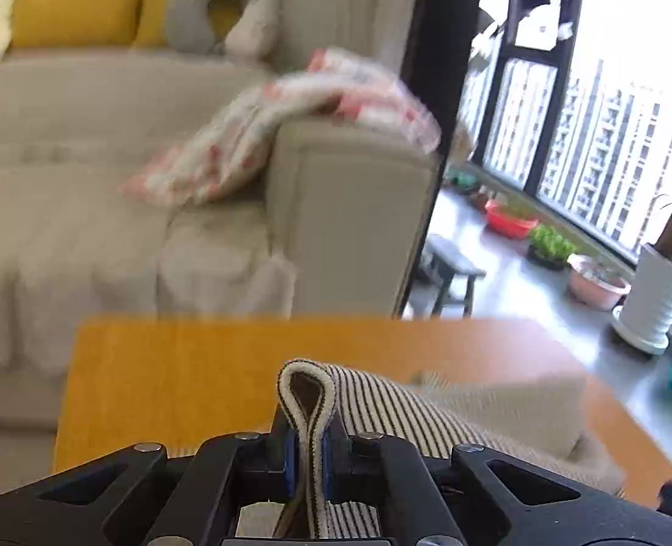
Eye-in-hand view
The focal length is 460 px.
> Could you estimate how far the spot at (62, 124) is from the camera? Use cm. Return JSON.
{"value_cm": 100.5}
> Range to the spot at (97, 120)? Use cm. Return JSON.
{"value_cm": 103.7}
> What distance is the spot at (211, 79) from the camera at? Use cm. Return JSON.
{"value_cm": 109.2}
